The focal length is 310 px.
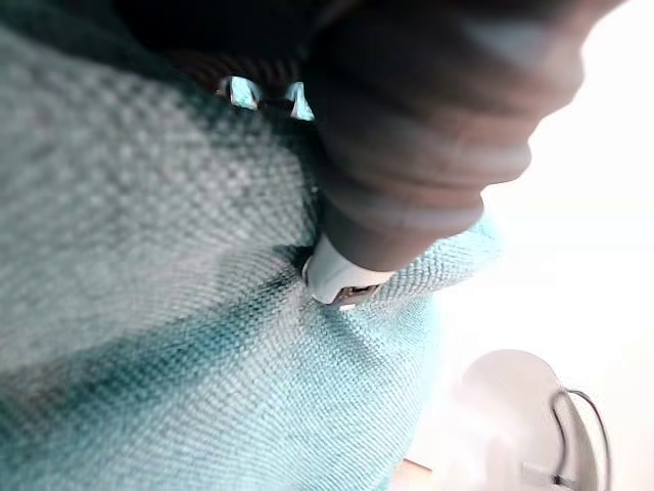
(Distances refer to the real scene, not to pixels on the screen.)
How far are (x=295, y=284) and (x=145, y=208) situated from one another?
0.045m

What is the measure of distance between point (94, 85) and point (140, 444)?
0.083 metres

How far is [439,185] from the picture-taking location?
0.066m

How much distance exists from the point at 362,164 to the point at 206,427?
3.35 inches

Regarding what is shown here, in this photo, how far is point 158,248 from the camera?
0.068 m

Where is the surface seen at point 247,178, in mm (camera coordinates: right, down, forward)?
(-20, -17, 71)

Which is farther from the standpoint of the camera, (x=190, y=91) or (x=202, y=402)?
(x=202, y=402)

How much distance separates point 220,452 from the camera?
0.093 meters

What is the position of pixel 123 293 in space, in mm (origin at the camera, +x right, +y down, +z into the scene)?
(-48, 9, 71)

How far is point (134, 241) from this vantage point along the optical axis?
2.55 inches

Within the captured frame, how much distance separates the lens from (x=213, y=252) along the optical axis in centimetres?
7.7

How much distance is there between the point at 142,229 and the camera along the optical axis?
0.064 m

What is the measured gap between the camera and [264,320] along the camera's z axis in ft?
0.298

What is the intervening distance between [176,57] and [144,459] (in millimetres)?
98

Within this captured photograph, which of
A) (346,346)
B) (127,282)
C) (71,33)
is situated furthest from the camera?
(346,346)

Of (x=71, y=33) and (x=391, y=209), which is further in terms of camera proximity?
(x=391, y=209)

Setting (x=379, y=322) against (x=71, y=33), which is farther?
(x=379, y=322)

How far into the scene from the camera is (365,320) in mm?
113

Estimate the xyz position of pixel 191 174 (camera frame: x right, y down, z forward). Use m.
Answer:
(-0.030, -0.016, 0.064)

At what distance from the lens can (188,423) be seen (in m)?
0.087

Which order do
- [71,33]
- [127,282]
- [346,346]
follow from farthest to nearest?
[346,346] > [127,282] > [71,33]

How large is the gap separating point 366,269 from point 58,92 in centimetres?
6.8
